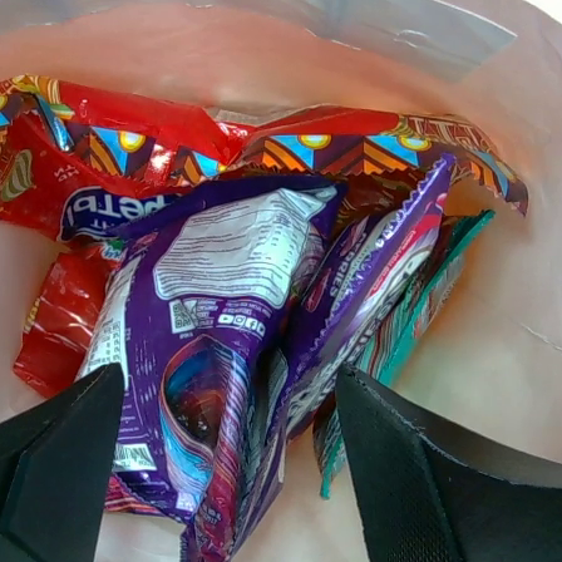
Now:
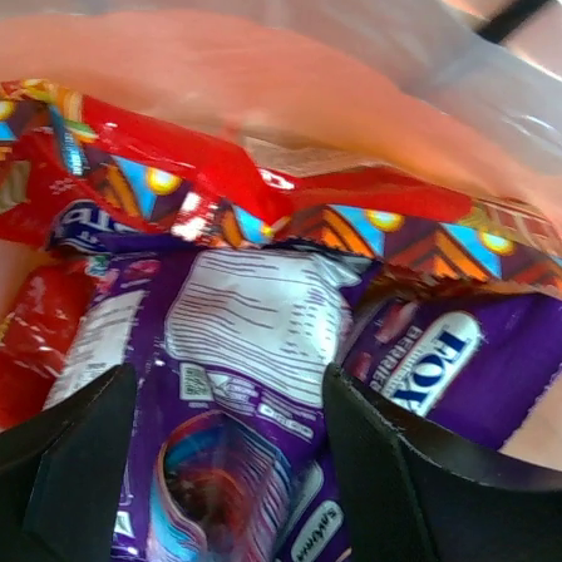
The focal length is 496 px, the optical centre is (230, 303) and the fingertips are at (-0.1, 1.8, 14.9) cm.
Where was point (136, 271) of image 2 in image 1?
[139, 244]
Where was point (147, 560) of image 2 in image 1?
[174, 489]
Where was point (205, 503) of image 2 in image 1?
[206, 424]
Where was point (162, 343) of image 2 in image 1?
[153, 289]
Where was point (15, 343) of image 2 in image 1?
[46, 322]
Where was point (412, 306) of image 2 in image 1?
[364, 221]
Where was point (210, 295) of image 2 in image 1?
[192, 244]
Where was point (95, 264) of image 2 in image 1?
[109, 247]
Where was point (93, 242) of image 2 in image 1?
[104, 228]
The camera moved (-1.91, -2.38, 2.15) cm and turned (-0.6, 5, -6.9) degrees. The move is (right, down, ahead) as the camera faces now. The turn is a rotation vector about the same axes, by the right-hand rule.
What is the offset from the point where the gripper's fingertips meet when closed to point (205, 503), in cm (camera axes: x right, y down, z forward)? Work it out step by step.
In image 1: (206, 424)
Lens distortion: small
Corrected for the turn = (206, 424) rotated by (0.6, -5, 6.9) degrees = (148, 413)
Shift in y = 413 - 503 = -90 px
Pixels from centre = 413 - 303 = 110 px
Depth = (focal length × move down - pixels from centre × move ahead) / shift = (496 × (-2.38) - 110 × 2.15) / (-90) = (-1180.48 - 236.5) / (-90) = -1416.98 / (-90) = 15.7 cm
Right of the camera = (x - centre x) × depth / focal length = (205 - 230) × 15.7 / 496 = -0.8 cm
Down from the camera = (y - centre y) × depth / focal length = (503 - 303) × 15.7 / 496 = 6.3 cm
Offset = (right, down, depth) - fingertips = (-0.8, 6.3, 15.7) - (-0.1, 1.8, 14.9) = (-0.7, 4.5, 0.8) cm
Is that point where the fingertips would close? no
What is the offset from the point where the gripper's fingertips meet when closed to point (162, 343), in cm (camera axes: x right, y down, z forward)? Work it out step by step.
In image 1: (153, 289)
Lens distortion: small
Corrected for the turn = (153, 289) rotated by (0.6, -5, 6.9) degrees = (111, 272)
Shift in y = 272 - 343 = -71 px
Pixels from centre = 272 - 303 = -31 px
Depth = (focal length × move down - pixels from centre × move ahead) / shift = (496 × (-2.38) - (-31) × 2.15) / (-71) = (-1180.48 - (-66.65)) / (-71) = -1113.83 / (-71) = 15.7 cm
Right of the camera = (x - centre x) × depth / focal length = (162 - 230) × 15.7 / 496 = -2.2 cm
Down from the camera = (y - centre y) × depth / focal length = (343 - 303) × 15.7 / 496 = 1.3 cm
Offset = (right, down, depth) - fingertips = (-2.2, 1.3, 15.7) - (-0.1, 1.8, 14.9) = (-2.1, -0.5, 0.8) cm
Is that point where the fingertips would close? maybe
